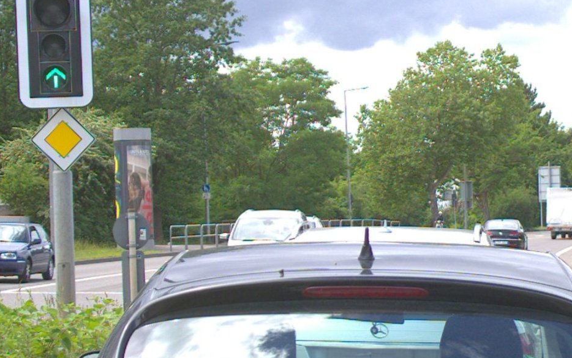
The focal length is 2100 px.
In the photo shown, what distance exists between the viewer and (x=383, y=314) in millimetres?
4952

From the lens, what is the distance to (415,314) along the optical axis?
16.2ft

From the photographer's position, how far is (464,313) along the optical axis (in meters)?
4.81

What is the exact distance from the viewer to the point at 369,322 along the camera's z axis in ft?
16.2

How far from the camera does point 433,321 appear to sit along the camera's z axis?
192 inches
